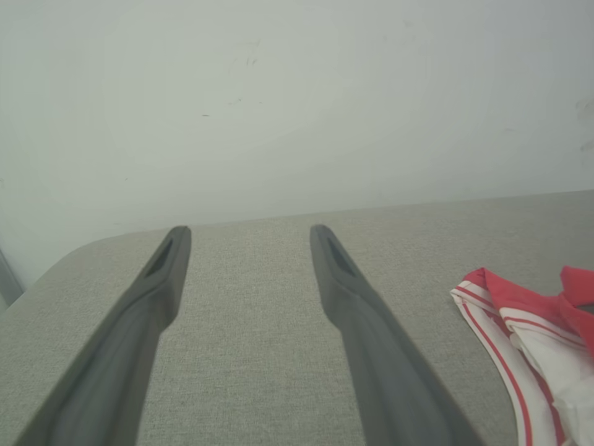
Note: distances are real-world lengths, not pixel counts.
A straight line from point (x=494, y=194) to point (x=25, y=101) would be 107.5 centimetres long.
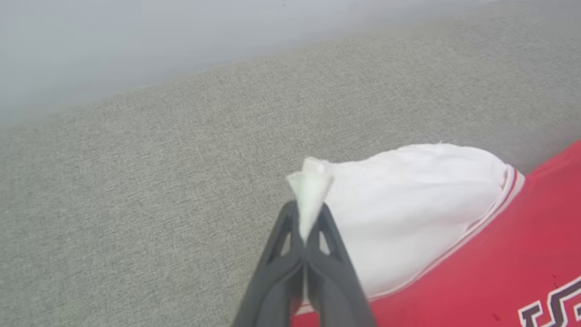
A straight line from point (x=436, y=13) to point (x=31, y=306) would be 72.7 centimetres long.
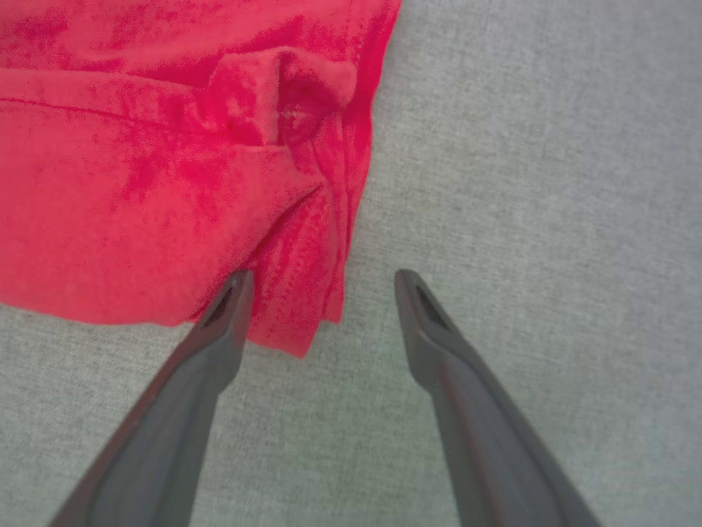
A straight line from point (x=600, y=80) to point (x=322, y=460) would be 18.6 centimetres long.
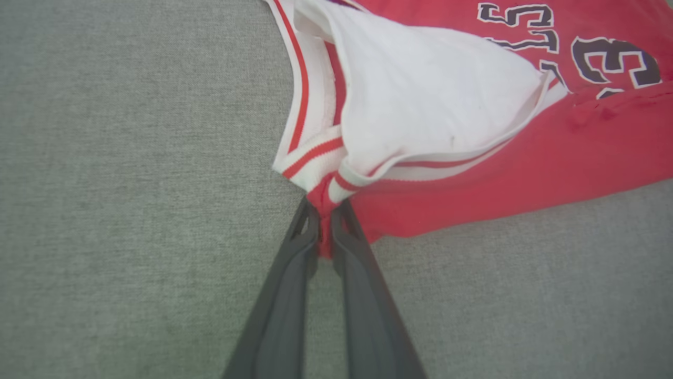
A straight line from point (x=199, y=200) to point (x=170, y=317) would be 5.3 centimetres long.
